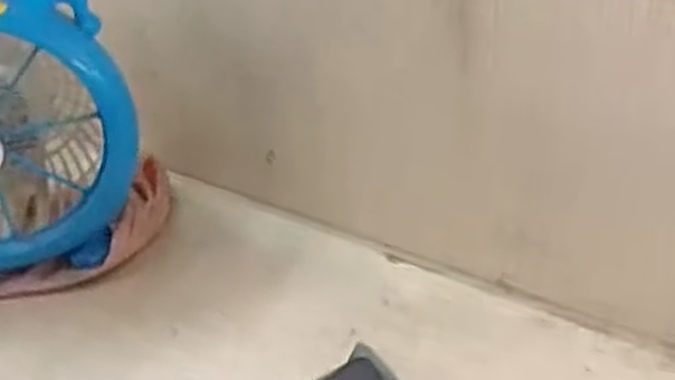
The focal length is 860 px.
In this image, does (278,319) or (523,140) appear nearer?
(523,140)

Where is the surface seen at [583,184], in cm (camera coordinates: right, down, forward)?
(16.5, -0.4, 57.7)

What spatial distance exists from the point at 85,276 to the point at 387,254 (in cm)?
24.9

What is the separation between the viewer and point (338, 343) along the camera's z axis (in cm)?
64.3

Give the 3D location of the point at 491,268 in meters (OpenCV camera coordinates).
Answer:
(0.116, 0.059, 0.654)

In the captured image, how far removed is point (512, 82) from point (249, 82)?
0.761 feet

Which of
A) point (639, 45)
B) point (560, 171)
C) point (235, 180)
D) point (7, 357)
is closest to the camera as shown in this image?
point (639, 45)

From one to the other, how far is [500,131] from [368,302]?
176mm

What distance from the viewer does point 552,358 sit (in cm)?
61.0

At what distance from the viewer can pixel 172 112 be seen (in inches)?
29.24

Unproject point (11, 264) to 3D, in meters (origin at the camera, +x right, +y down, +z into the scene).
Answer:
(-0.268, 0.061, 0.717)

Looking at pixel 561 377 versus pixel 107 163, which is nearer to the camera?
pixel 561 377

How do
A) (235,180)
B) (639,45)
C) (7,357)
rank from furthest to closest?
1. (235,180)
2. (7,357)
3. (639,45)

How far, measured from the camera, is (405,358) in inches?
24.52

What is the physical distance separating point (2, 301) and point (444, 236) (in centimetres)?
36.3

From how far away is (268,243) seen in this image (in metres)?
0.731

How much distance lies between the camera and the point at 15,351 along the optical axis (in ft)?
2.194

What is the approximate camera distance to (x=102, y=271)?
2.348 feet

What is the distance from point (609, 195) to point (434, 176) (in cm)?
13.4

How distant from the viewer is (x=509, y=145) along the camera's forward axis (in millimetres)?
591

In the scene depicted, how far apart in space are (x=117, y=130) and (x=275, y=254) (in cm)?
16.3

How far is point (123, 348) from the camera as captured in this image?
2.181 feet

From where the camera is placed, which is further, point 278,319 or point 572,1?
point 278,319
